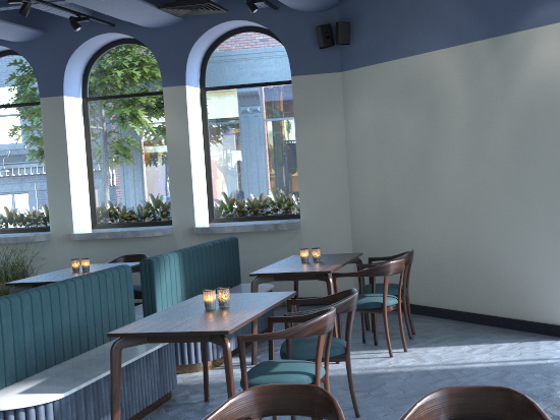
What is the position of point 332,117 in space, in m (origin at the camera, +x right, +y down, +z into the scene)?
(0.61, -1.07, 10.37)

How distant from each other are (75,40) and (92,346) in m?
5.92

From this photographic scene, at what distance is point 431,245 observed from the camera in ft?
30.0

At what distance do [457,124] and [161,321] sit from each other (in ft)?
14.5

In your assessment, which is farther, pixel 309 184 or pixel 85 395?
pixel 309 184

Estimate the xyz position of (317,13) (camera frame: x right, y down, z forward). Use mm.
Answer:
(428, -2251, 10343)

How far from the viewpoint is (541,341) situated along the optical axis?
757 centimetres

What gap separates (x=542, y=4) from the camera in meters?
7.59

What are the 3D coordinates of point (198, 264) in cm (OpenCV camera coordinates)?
(-74, 50, 822)

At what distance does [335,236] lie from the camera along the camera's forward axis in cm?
1044

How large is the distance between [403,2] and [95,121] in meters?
4.50

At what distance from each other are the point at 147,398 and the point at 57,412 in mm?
1144

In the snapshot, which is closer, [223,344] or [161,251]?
[223,344]

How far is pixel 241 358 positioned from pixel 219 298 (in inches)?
33.3

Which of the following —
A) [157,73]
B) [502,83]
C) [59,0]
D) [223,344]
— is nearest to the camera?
[223,344]

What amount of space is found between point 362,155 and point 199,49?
2.49 meters

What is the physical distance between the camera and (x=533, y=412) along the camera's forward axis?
2.90 metres

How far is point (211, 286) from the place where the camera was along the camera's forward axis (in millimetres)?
8508

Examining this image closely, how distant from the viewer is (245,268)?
10.7 m

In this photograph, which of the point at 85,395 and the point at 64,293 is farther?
the point at 64,293

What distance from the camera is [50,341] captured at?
5672 millimetres

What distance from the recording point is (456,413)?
3.05 meters

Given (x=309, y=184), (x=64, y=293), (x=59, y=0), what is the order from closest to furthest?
1. (x=64, y=293)
2. (x=59, y=0)
3. (x=309, y=184)
